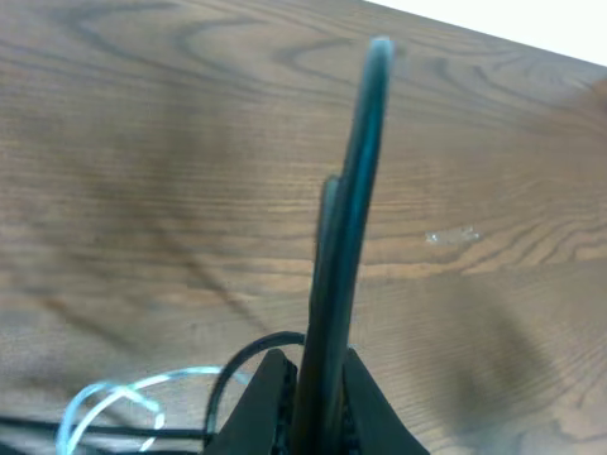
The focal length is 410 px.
- closest between point <536, 58> and point <436, 435>: Point <436, 435>
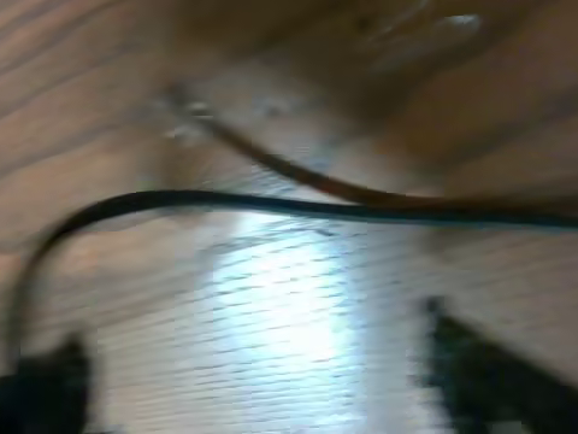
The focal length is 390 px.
- closest between point <33, 316> and point <310, 59>: Point <310, 59>
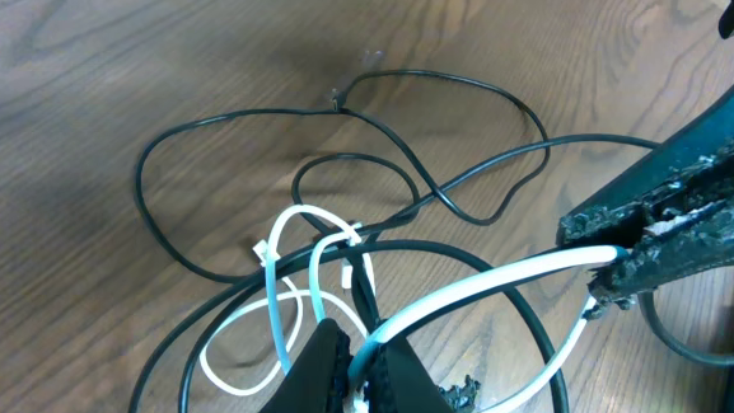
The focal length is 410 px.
- closest between point <620, 386> and point <127, 394>: Point <127, 394>
